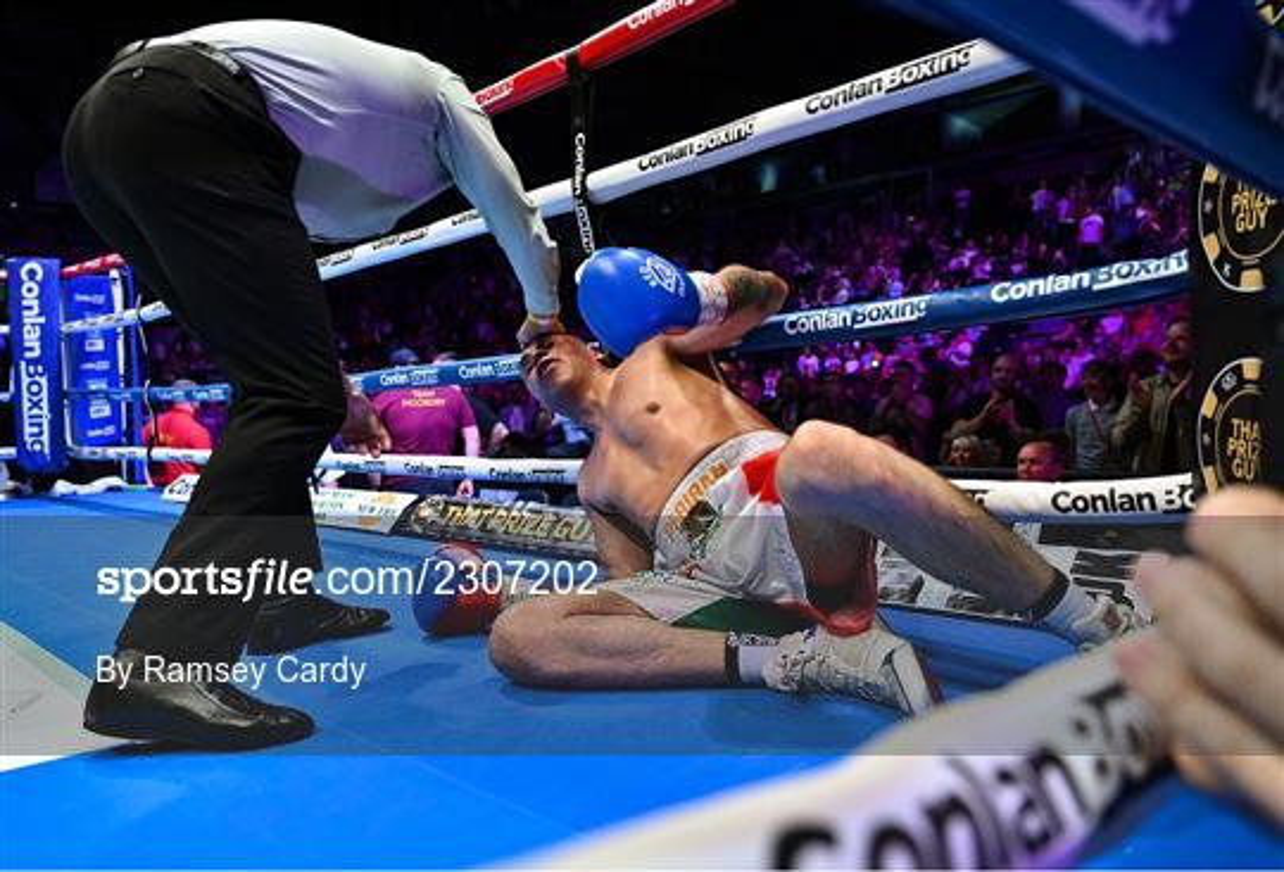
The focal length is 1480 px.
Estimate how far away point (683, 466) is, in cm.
265.2
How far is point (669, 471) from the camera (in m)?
2.673
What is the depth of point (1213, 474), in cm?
202.2
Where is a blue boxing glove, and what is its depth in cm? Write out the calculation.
Position in the image: (643, 298)
Opposite edges: (578, 293), (726, 302)
Apparent size = sqrt((726 - 578)**2 + (302 - 293)**2) = 148 px
Physical size ~ 27.9 cm
Depth = focal length * physical size / apparent size = 1480 * 27.9 / 148 = 279.0 cm
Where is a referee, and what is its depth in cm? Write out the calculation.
Position in the image: (262, 314)
Opposite edges: (205, 742), (312, 29)
Apparent size = sqrt((312 - 205)**2 + (742 - 29)**2) = 721 px
Physical size ~ 109.4 cm
Depth = focal length * physical size / apparent size = 1480 * 109.4 / 721 = 224.6 cm
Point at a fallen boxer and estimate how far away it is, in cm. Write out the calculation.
Position in the image: (738, 516)
Opposite edges: (524, 374), (1104, 640)
Apparent size = sqrt((1104 - 524)**2 + (640 - 374)**2) = 638 px
Physical size ~ 105.5 cm
Depth = focal length * physical size / apparent size = 1480 * 105.5 / 638 = 244.7 cm
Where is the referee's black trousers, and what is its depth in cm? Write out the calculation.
Position in the image: (234, 298)
Opposite edges: (172, 46), (238, 654)
Apparent size = sqrt((238 - 172)**2 + (654 - 46)**2) = 612 px
Physical size ~ 92.0 cm
Depth = focal length * physical size / apparent size = 1480 * 92.0 / 612 = 222.5 cm
